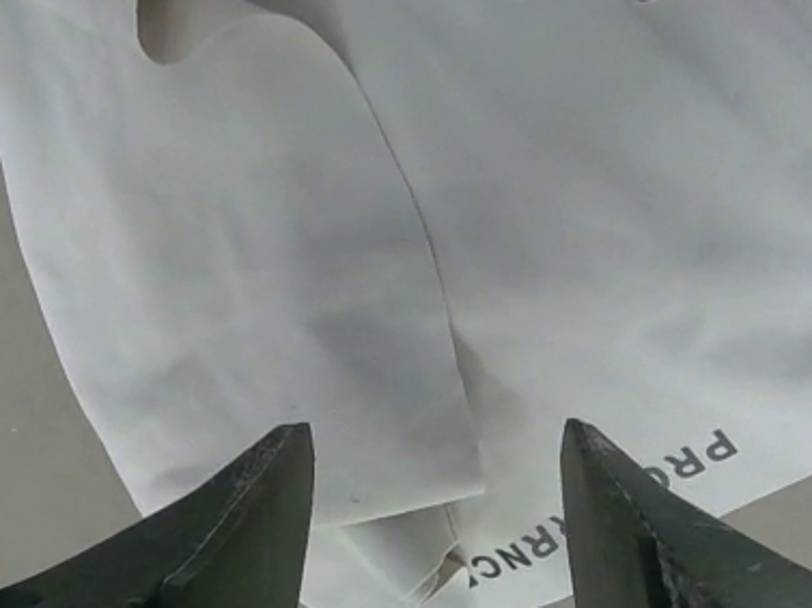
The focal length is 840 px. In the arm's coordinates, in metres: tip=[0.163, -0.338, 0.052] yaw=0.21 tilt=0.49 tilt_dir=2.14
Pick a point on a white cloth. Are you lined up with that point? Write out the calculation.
White cloth: pixel (511, 119)
Spot straight below the gripper: (469, 336)
Error right in the image ≈ 0.008 m
Error up in the image ≈ 0.047 m
Image right, in the arm's axes = (cos(yaw), sin(yaw)) = (cos(0.21), sin(0.21)) = (0.978, 0.208)
Image up, in the arm's axes = (-sin(yaw), cos(yaw)) = (-0.208, 0.978)
Move = error right · image right + error up · image up = 0.008 · (0.978, 0.208) + 0.047 · (-0.208, 0.978) = (-0.002, 0.048) m
Goal = tip + move = (0.163, -0.338) + (-0.002, 0.048) = (0.161, -0.290) m
Length of the move = √((-0.002)² + 0.048²) = 0.048 m
Lined up (within 0.02 m)? 0.048 ≥ 0.02, so no
